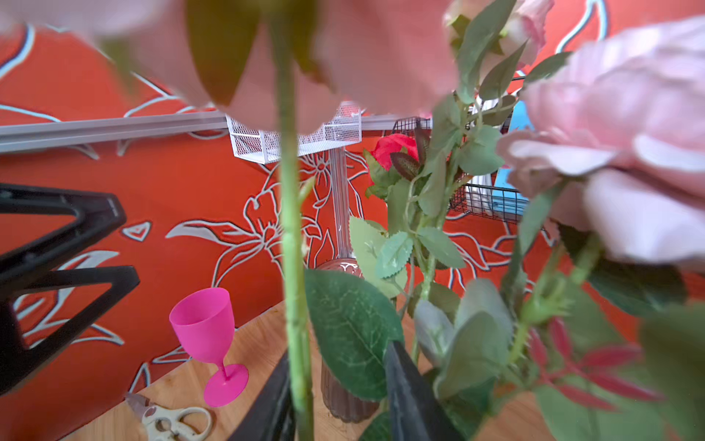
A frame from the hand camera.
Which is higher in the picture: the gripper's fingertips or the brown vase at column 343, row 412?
the gripper's fingertips
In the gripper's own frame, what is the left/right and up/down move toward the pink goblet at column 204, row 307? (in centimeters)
left: 23.2 centimeters, then down: 23.3 centimeters
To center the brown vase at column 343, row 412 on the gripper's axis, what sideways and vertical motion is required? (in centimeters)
right: 0.2 centimeters, then down: 32.7 centimeters
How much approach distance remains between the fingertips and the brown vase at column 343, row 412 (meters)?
0.141 meters
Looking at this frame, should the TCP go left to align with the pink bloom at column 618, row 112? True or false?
false
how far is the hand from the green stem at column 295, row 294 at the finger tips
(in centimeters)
4.3 centimeters
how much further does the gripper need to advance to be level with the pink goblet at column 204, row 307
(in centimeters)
24.6 centimeters
